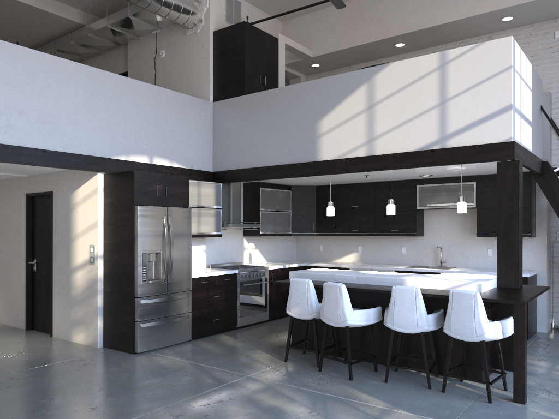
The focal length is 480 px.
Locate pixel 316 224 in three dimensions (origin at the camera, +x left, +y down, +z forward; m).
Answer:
(-0.68, 0.14, 8.82)

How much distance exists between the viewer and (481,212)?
23.3 feet

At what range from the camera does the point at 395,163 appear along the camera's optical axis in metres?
5.79

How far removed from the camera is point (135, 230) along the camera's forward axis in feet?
18.8

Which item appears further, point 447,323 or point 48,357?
point 48,357

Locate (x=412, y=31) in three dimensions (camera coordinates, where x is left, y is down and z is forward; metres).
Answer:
(-2.12, -2.95, 7.72)

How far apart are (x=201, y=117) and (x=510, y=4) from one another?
475 centimetres

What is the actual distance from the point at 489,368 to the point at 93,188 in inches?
197

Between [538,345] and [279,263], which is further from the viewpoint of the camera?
[279,263]

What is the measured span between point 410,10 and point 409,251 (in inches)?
153

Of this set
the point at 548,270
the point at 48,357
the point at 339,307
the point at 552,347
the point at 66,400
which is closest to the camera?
the point at 66,400

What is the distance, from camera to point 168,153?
696 centimetres

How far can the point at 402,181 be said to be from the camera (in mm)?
7865

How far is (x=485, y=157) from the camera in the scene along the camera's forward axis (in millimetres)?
5181

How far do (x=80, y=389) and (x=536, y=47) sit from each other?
25.2 ft

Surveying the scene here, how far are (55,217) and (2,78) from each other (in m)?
2.11

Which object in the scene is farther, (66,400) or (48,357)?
(48,357)

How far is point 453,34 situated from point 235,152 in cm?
403

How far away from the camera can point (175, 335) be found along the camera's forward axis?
20.1ft

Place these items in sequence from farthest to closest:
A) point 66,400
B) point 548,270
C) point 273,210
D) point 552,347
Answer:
point 273,210 → point 548,270 → point 552,347 → point 66,400

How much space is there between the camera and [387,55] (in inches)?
344

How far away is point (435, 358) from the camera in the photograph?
4838 mm

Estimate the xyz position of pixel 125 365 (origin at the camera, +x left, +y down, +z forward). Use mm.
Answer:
(1667, 1610, 5233)
